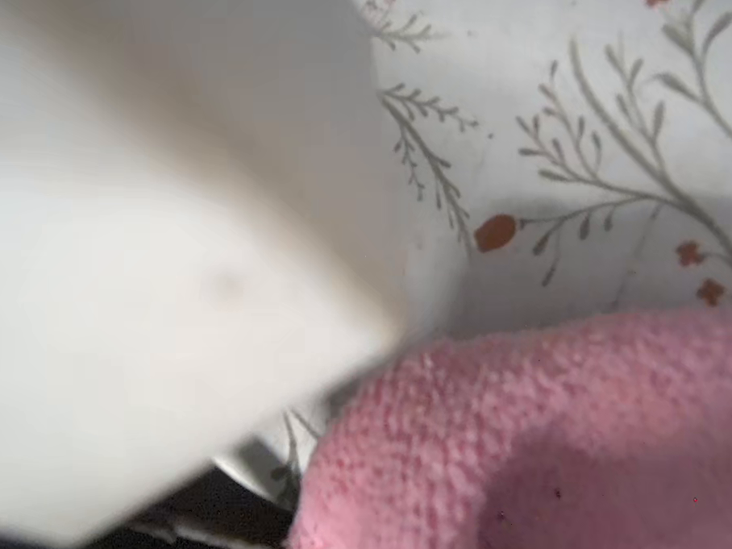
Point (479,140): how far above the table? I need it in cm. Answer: It's 0.0 centimetres up.
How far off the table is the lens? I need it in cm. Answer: It's 10.1 centimetres up.
